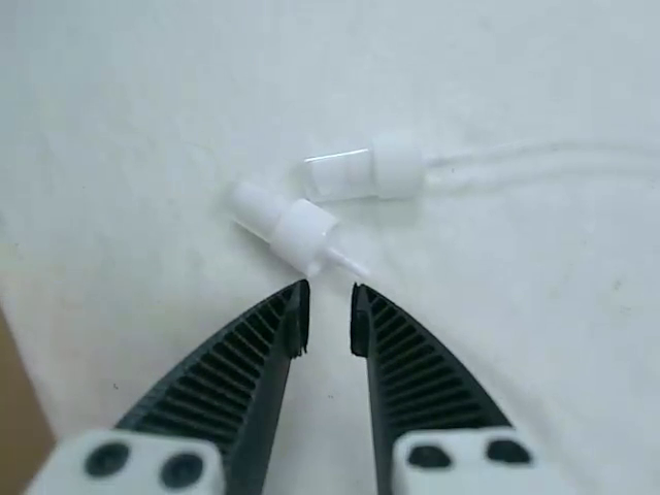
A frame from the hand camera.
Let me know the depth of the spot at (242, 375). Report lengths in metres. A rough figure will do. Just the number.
0.10

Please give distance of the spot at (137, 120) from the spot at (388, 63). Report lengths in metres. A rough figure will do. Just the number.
0.11

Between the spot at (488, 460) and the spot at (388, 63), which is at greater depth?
spot at (388, 63)

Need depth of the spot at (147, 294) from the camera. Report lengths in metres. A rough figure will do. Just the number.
0.18

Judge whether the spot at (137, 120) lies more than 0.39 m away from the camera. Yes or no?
no

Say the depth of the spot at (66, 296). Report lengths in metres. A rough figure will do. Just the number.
0.18

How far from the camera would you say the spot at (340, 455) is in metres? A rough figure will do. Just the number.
0.16

